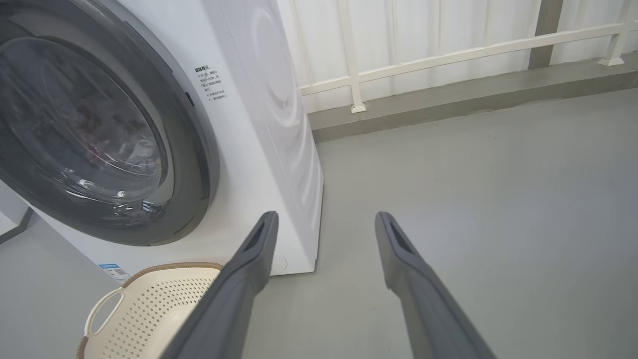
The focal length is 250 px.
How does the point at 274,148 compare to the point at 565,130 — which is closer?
the point at 274,148

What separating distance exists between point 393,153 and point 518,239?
1.549 feet

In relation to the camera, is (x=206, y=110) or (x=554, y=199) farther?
(x=554, y=199)

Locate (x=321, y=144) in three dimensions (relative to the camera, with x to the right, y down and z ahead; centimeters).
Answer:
(1.0, -15.5, 108.8)

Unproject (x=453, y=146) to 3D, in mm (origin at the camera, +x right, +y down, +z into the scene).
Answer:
(461, -114, 830)

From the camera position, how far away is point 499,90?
937 millimetres

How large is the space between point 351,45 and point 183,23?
0.776m

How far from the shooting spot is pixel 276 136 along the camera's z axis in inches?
17.17

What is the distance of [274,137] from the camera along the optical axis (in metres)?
0.426

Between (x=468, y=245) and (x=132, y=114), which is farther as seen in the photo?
(x=468, y=245)

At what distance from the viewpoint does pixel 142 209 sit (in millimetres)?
432

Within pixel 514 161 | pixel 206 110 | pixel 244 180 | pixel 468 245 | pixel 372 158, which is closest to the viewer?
pixel 206 110

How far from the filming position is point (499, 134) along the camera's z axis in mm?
811

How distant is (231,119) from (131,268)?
516 millimetres

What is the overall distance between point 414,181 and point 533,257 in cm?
33.7

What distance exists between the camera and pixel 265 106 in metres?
0.405

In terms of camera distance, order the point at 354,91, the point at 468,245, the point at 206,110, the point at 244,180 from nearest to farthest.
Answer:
1. the point at 206,110
2. the point at 244,180
3. the point at 468,245
4. the point at 354,91

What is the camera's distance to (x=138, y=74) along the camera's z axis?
290mm

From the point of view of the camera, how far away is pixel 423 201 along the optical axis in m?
0.653

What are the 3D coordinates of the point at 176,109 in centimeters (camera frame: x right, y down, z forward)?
(-18.3, -8.9, 30.5)

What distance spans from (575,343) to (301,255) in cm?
45.1

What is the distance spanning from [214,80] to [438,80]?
1058mm

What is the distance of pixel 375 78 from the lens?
100.1cm
